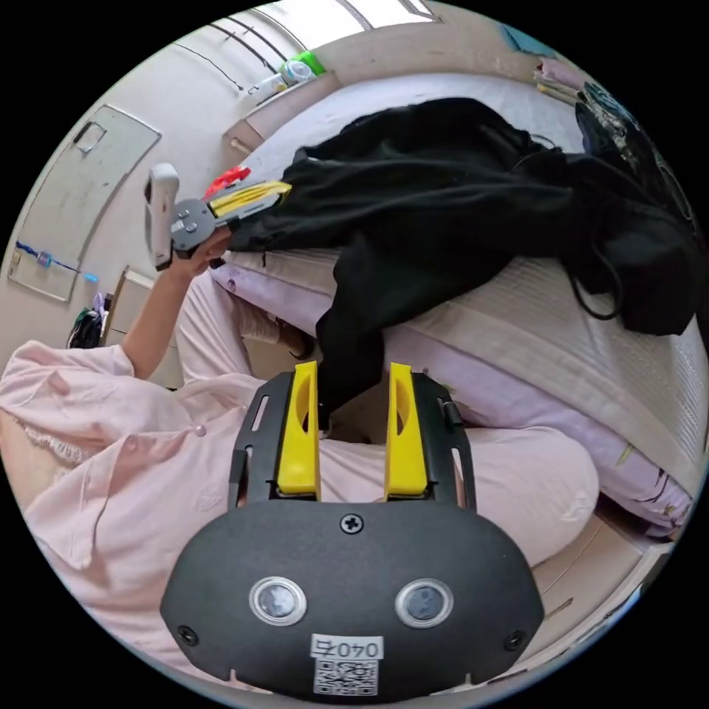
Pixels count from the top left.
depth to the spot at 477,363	168 millimeters
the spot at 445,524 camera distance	42 millimeters
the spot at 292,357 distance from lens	816 millimeters
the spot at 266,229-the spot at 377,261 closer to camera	the spot at 377,261
